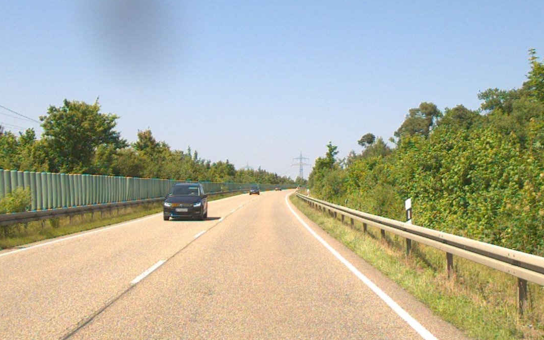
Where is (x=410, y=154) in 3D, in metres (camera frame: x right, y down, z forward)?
(6.18, -0.66, 36.52)

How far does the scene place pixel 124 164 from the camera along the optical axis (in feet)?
195

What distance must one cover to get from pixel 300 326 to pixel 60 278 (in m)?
5.97

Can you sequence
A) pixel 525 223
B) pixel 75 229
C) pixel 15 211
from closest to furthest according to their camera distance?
pixel 525 223, pixel 15 211, pixel 75 229

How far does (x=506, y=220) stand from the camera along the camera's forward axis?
773 inches

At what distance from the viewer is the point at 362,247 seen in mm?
19228

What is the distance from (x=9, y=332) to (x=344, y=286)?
5.68m

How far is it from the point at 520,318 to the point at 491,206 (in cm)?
1405

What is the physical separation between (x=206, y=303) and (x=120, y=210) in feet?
105

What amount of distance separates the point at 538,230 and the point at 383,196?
2165 centimetres

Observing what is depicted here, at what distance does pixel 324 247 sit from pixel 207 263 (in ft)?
17.0

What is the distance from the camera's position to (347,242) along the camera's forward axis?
2220 centimetres

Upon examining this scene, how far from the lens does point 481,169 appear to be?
25755mm

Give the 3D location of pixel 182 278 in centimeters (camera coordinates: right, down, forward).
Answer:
(-149, 172, 1362)

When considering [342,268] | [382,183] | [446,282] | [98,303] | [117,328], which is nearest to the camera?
[117,328]

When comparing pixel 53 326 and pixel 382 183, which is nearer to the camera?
pixel 53 326

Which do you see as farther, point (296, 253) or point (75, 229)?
point (75, 229)

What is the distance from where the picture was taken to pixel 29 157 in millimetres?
48653

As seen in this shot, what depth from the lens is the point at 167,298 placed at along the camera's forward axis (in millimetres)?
11290

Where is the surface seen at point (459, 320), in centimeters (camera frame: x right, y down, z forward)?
(218, 167, 950)

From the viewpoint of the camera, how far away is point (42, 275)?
1402 centimetres

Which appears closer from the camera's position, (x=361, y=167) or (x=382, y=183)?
(x=382, y=183)

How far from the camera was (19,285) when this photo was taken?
12.6 m
